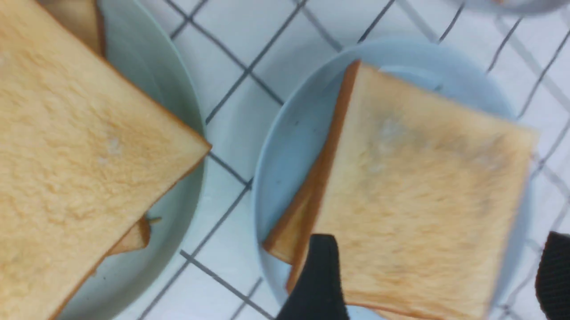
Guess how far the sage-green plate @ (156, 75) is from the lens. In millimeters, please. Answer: Looks like 200 mm.
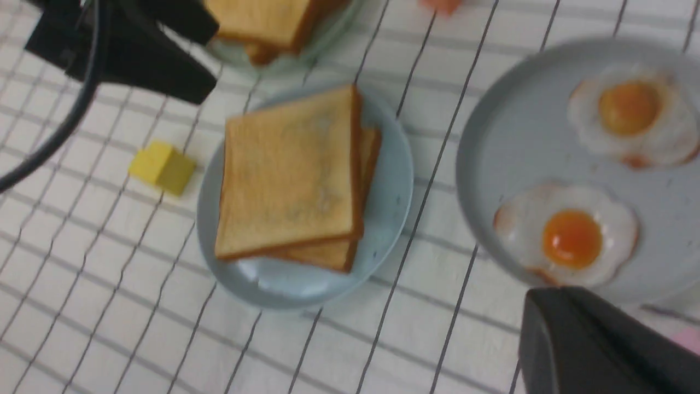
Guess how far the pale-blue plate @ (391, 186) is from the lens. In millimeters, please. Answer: Looks like 392 mm.
